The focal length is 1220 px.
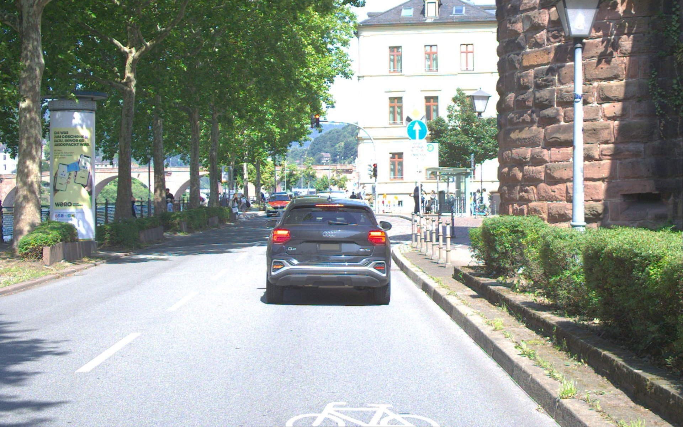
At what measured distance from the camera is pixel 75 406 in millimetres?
8937

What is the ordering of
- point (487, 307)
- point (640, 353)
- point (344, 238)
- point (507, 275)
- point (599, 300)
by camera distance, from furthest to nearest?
point (507, 275) > point (344, 238) > point (487, 307) > point (599, 300) > point (640, 353)

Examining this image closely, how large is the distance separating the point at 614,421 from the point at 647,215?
18826 millimetres

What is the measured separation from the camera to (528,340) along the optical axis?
11715 millimetres

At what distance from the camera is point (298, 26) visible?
1902 inches

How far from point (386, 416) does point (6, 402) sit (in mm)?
2883

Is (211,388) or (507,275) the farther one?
(507,275)

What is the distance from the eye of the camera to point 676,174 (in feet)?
83.5

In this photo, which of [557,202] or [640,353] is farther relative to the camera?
[557,202]

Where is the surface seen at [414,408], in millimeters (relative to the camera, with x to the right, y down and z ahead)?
(554, 1459, 8998)

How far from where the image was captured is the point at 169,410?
8782mm

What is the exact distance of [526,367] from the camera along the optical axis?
10.3 metres

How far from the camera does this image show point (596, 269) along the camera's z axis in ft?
34.1

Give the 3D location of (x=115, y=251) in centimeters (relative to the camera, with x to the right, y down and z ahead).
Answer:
(-614, 115, 3345)

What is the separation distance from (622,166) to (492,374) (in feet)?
52.5

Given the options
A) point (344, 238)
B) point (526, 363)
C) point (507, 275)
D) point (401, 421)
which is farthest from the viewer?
point (507, 275)

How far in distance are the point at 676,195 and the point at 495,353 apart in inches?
590

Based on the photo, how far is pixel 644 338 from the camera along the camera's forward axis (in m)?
9.23

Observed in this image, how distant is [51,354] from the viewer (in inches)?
475

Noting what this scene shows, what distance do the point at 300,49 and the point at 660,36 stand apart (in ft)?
81.4

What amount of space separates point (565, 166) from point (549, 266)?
1426cm

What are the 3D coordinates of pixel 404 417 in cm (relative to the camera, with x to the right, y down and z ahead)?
(46, 146, 859)

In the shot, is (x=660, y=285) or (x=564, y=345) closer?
(x=660, y=285)
